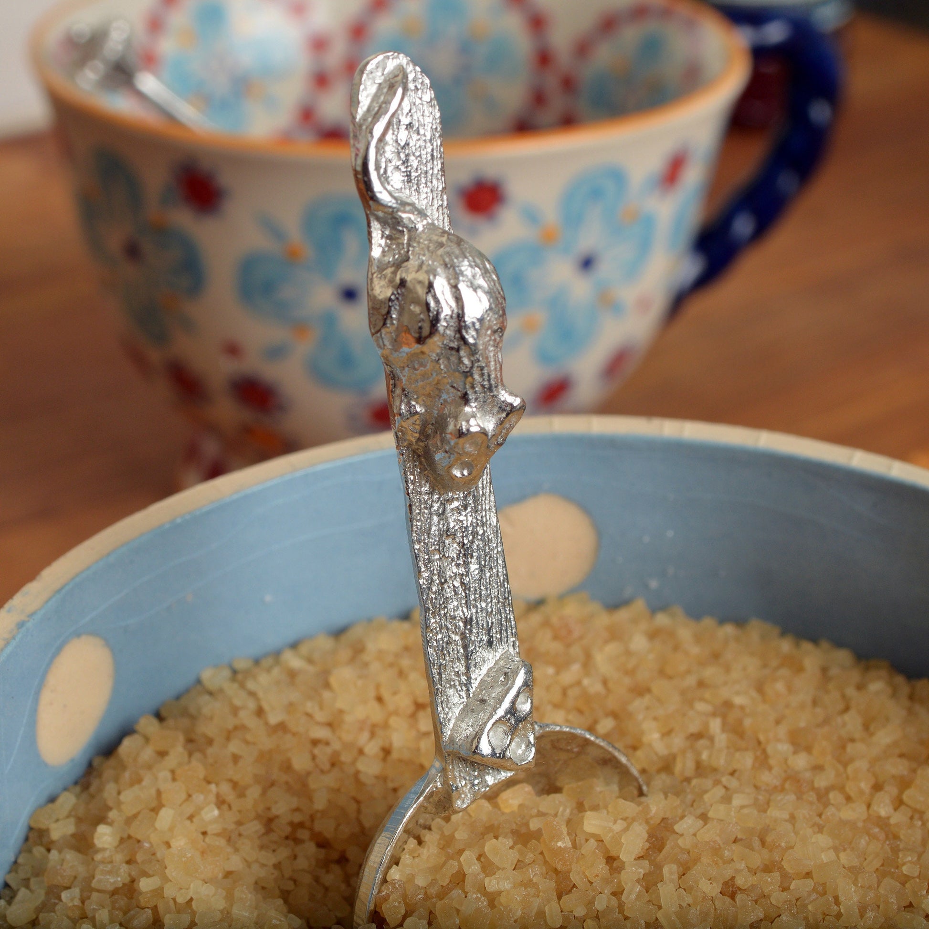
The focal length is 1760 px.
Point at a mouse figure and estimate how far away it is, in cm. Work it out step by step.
Pixel: (427, 282)
Endpoints: (378, 56), (471, 487)
Span in the image = sqrt((471 - 378)^2 + (487 - 56)^2) = 441 px
True span: about 4.3 cm
Depth = focal length * true span / span in the image = 1760 * 4.3 / 441 = 17.2 cm
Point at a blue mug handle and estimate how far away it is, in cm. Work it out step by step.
Pixel: (785, 151)
Endpoints: (676, 312), (813, 25)
Span in the image = sqrt((813 - 676)^2 + (312 - 25)^2) = 318 px
True span: about 5.2 cm
Depth = focal length * true span / span in the image = 1760 * 5.2 / 318 = 28.8 cm
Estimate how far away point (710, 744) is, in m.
0.21
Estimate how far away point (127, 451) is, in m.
0.34
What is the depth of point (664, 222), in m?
0.27
